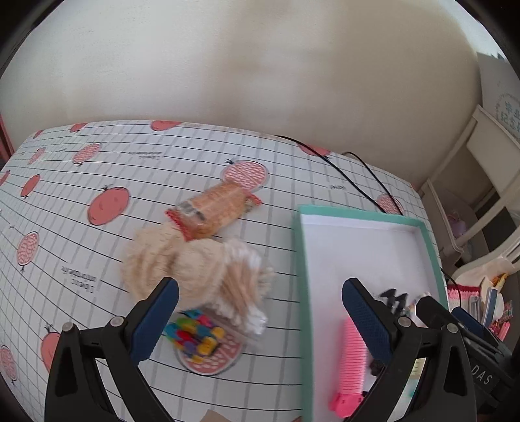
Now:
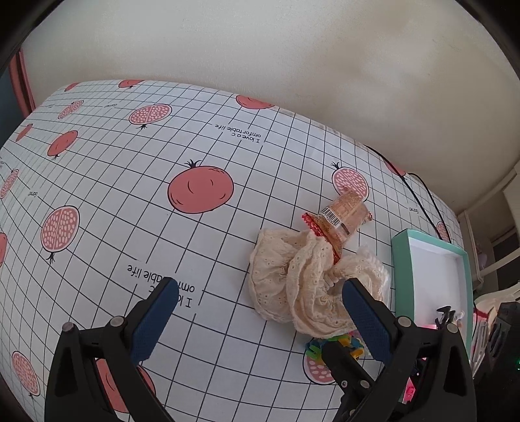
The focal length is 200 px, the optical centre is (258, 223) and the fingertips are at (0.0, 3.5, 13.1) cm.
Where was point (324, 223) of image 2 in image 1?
[181, 214]
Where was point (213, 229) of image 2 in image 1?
[110, 234]
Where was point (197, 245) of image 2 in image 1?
[100, 247]
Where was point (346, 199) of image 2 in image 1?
[215, 189]
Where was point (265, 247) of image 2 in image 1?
[135, 241]
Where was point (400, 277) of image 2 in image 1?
[297, 260]
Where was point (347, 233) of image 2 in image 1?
[203, 220]
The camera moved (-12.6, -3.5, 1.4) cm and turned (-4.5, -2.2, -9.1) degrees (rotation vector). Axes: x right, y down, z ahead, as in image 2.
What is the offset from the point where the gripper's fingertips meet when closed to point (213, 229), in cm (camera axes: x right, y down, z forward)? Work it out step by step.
Same point in image 1: (110, 234)
Lens distortion: too large to triangulate
Depth by eye ≈ 18.3 cm
Right of the camera = (x − centre x) × depth / focal length = (213 − 258) × 18.3 / 200 = -4.1 cm
Down from the camera = (y − centre y) × depth / focal length = (229 − 223) × 18.3 / 200 = 0.5 cm
Offset = (right, down, depth) − fingertips = (-4.1, 0.5, 18.3) − (0.0, 3.5, 13.1) = (-4.1, -3.0, 5.2) cm
Between the fingers? no
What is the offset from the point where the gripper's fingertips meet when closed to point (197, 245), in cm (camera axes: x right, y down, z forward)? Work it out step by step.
Same point in image 1: (100, 247)
Lens distortion: too large to triangulate
Depth by eye ≈ 17.3 cm
Right of the camera ≈ -5.5 cm
Down from the camera ≈ 2.0 cm
Offset = (right, down, depth) − fingertips = (-5.5, 2.0, 17.3) − (0.0, 3.5, 13.1) = (-5.5, -1.5, 4.2) cm
Between the fingers? no
